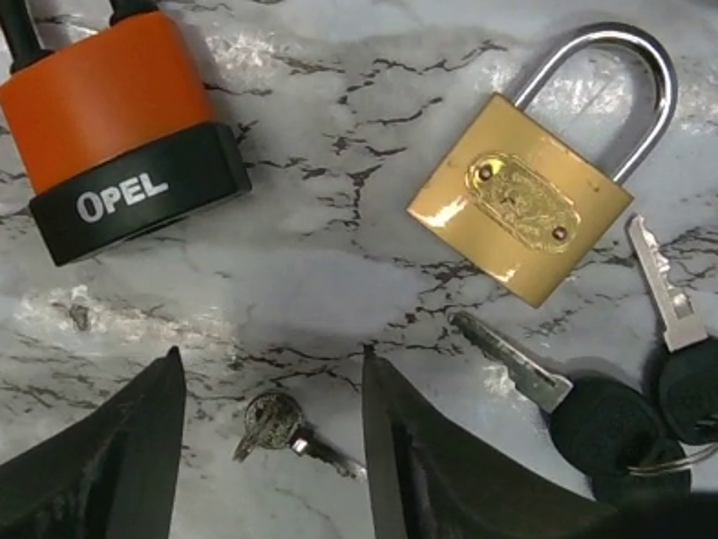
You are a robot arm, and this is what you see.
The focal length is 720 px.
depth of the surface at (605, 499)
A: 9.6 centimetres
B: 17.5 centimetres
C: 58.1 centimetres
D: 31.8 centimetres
B: 17.5 centimetres
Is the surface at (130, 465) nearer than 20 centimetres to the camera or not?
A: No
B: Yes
B: Yes
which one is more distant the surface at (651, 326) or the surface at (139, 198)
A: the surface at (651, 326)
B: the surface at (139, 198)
A: the surface at (651, 326)
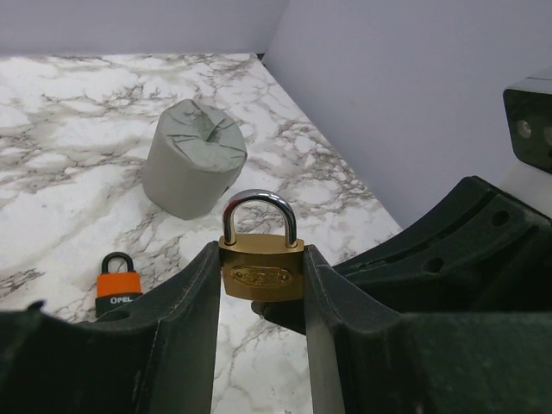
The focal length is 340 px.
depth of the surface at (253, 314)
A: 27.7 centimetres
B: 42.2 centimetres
B: 42.2 centimetres
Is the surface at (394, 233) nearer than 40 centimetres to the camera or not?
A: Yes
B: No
B: No
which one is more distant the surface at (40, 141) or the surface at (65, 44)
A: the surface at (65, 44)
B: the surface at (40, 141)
A: the surface at (65, 44)
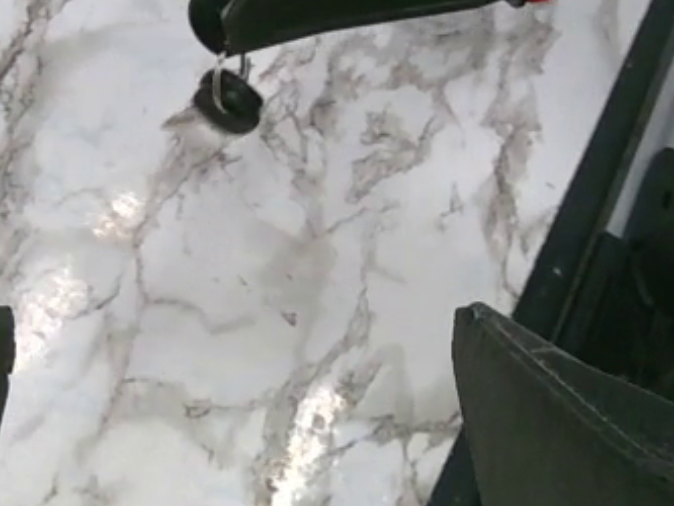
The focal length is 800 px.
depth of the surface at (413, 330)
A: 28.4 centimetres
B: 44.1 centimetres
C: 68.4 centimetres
B: 44.1 centimetres
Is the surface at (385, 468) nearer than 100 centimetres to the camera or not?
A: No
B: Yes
B: Yes
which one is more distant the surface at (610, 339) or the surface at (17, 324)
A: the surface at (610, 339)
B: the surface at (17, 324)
A: the surface at (610, 339)
